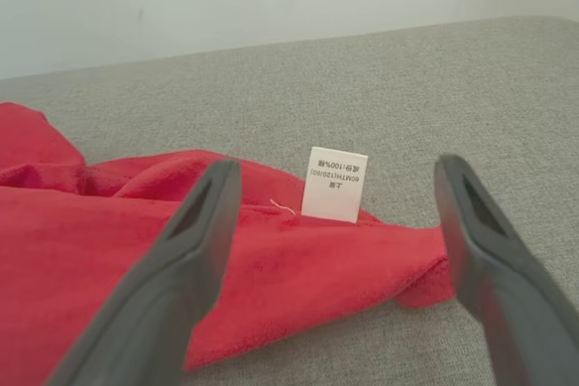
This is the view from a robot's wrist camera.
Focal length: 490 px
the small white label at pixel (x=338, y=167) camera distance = 214 millimeters
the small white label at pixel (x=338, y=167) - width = 25 millimeters
